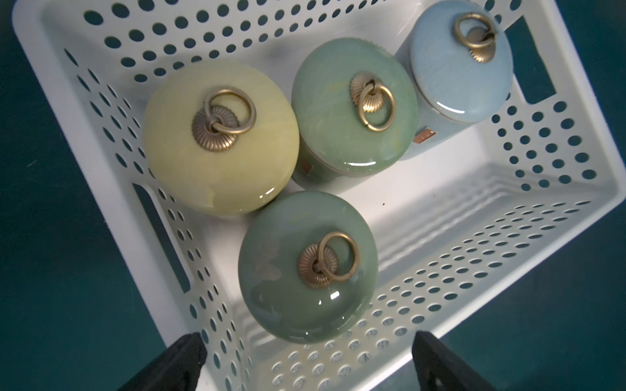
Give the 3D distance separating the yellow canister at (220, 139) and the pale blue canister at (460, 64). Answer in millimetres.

It's about 146 millimeters.

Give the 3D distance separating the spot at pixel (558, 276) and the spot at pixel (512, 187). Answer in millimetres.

It's about 122 millimeters.

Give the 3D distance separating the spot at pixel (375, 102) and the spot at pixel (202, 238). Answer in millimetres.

It's about 160 millimeters.

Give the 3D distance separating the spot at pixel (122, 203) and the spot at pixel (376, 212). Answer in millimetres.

It's about 193 millimeters.

